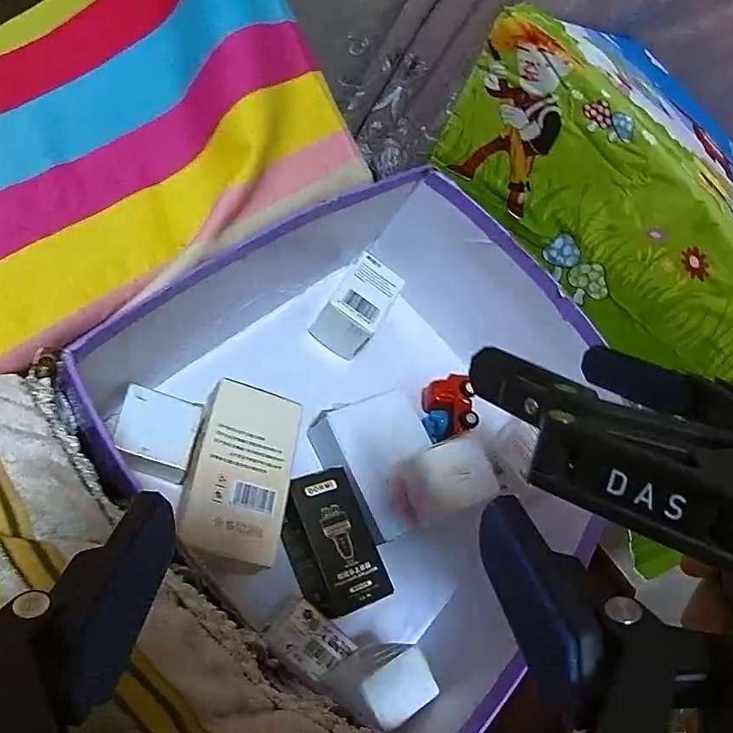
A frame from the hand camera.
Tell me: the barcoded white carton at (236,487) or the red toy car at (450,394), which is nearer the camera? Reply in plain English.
The barcoded white carton is closest.

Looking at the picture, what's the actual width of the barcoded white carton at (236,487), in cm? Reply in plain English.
It measures about 5.3 centimetres.

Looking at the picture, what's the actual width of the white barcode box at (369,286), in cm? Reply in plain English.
I'd estimate 3.8 centimetres.

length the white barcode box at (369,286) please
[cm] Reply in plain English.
It's 7.8 centimetres long.

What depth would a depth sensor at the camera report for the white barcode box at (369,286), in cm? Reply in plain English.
Close to 38.4 centimetres.

